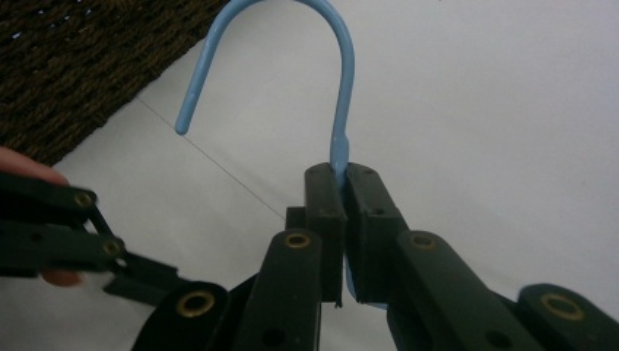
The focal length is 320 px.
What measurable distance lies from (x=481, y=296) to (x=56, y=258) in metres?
0.14

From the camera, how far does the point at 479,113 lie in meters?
0.21

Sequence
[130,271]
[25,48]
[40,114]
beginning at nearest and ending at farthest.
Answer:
[130,271], [25,48], [40,114]

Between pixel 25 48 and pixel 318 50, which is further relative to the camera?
pixel 318 50

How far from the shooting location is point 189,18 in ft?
0.80

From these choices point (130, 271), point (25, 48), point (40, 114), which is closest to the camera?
point (130, 271)

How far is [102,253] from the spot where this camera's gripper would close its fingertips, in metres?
0.10

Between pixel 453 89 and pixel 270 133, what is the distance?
0.13 metres

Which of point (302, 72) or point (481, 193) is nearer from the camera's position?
point (481, 193)

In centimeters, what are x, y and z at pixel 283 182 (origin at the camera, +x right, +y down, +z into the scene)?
(-1.6, 0.5, 20.1)

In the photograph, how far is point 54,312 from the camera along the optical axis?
0.593ft

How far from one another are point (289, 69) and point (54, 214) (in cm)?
17.2

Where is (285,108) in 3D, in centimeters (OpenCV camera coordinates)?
(-1.7, -4.7, 22.5)

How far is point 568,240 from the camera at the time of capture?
16.9 centimetres

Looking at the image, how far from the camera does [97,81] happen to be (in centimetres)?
21.8

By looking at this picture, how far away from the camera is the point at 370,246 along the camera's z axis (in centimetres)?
7.4

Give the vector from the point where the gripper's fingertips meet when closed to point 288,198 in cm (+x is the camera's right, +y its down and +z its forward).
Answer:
(-2.2, 0.8, 8.4)

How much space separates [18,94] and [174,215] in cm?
11.6

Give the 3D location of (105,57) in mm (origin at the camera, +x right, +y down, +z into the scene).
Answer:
(-139, -80, 215)

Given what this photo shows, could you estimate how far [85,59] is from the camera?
0.21 metres

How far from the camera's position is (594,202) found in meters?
0.17

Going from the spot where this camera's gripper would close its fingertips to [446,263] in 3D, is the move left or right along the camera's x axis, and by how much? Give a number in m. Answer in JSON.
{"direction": "right", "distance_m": 0.018}

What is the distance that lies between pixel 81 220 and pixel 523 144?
241mm

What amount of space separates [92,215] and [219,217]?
2.79 inches

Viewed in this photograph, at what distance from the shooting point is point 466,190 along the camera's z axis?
186mm

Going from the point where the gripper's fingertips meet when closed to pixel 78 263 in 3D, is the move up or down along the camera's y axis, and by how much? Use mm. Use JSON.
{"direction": "down", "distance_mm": 29}

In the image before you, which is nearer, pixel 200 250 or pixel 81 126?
pixel 200 250
